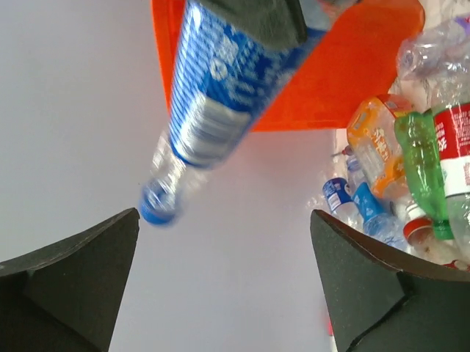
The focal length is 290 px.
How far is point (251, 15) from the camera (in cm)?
8.8
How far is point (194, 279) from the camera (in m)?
0.738
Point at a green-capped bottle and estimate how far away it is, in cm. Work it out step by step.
Location: (415, 132)
Edge pixels: (412, 112), (429, 216)
Apparent span = √((429 - 412)² + (216 - 112)²) = 105 px
True span ≈ 13.0 cm
Distance from the camera = focal length · true span / apparent span = 290 · 13.0 / 105 = 35.9 cm
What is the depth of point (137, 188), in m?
0.704
